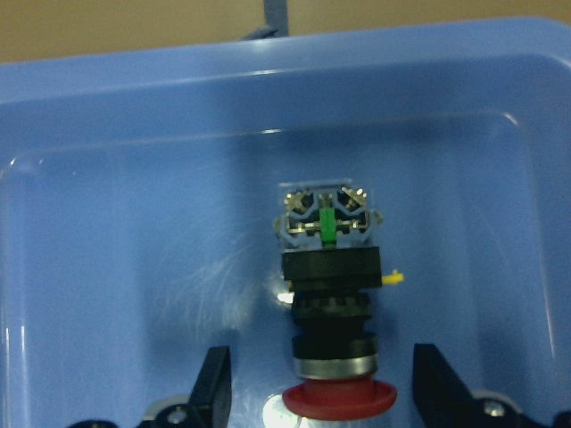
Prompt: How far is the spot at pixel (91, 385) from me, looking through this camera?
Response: 0.163 metres

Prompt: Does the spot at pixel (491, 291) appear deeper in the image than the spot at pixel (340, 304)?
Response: yes

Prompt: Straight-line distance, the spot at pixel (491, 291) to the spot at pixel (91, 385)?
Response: 0.162 metres

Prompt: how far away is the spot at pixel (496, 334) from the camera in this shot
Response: 0.160 metres

